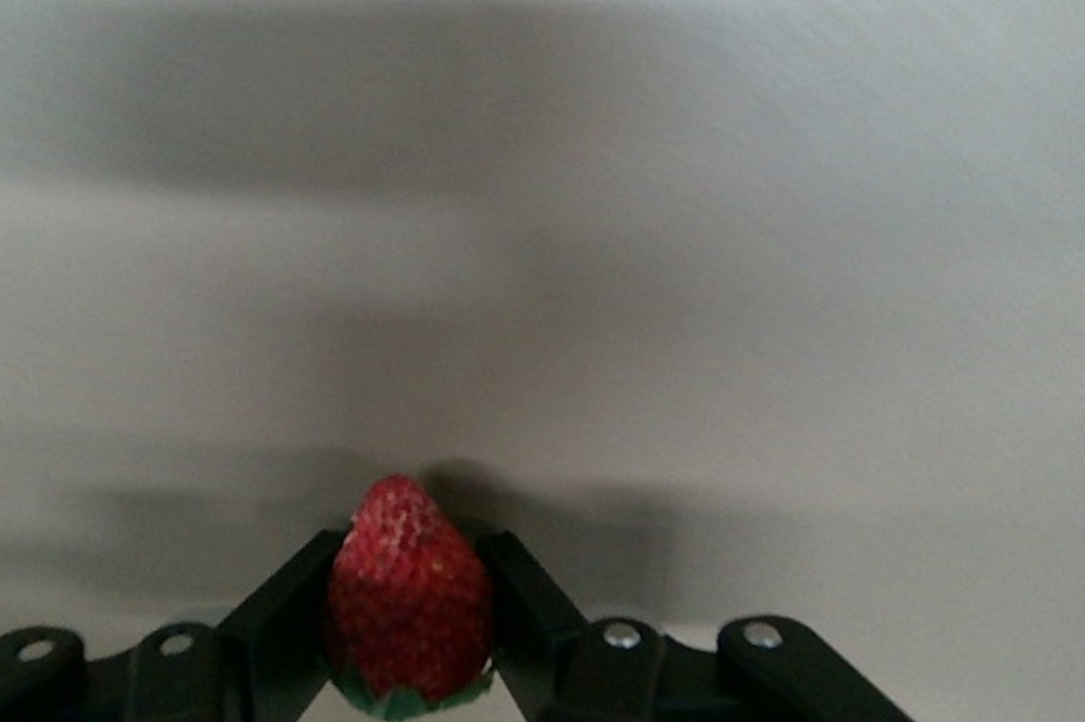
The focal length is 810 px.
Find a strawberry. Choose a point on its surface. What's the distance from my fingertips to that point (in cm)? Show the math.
Where the fingertips would meet: pixel (418, 564), depth ≈ 16.4 cm
Strawberry: pixel (409, 631), depth ≈ 12.6 cm
Forward = object depth − fingertip depth = 12.6 − 16.4 = -3.8 cm
Right of the fingertips ≈ 0.1 cm
Down from the fingertips ≈ -0.3 cm
Total distance = √(forward² + right² + down²) = √((-3.8)² + 0.1² + (-0.3)²) = 3.8 cm
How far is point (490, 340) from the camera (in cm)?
14.2
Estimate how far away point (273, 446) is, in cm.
15.0
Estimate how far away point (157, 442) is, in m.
0.151
